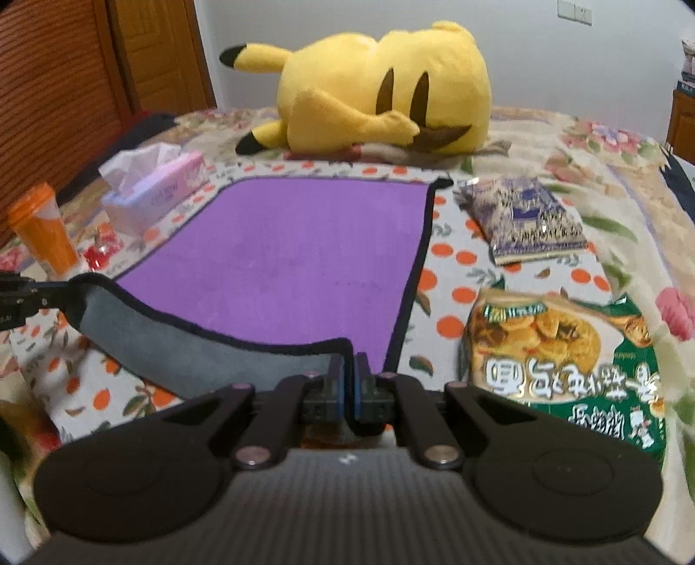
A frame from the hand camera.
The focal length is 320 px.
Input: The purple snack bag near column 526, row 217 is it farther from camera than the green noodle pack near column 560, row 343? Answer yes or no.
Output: Yes
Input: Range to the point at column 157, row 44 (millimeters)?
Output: Looks like 1088 mm.
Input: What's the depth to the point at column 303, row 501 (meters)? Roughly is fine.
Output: 0.04 m or so.
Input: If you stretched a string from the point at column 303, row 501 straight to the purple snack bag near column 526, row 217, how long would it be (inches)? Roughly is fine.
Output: Close to 12 in.
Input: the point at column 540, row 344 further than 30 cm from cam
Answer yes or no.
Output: No
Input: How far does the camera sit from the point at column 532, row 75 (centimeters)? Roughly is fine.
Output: The point at column 532, row 75 sits about 103 cm away.
